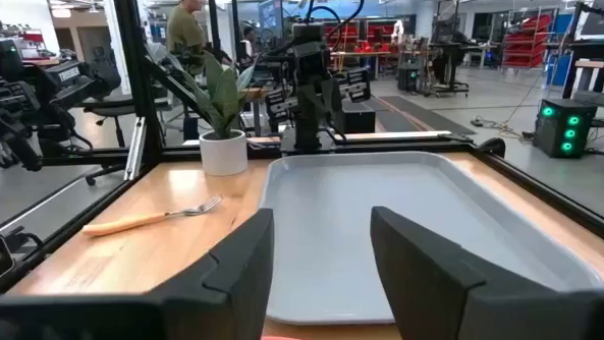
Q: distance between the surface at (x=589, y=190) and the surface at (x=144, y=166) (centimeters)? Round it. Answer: I get 286 cm.
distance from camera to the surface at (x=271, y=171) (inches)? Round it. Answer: Depth: 25 in.
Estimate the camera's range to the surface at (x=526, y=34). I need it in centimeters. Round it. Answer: It's 482 cm away.
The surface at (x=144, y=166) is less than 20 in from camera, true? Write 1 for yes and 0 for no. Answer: 0
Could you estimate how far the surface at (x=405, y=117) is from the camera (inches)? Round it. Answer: Estimated at 156 in.
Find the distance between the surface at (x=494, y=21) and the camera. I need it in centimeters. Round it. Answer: Close to 497 cm.
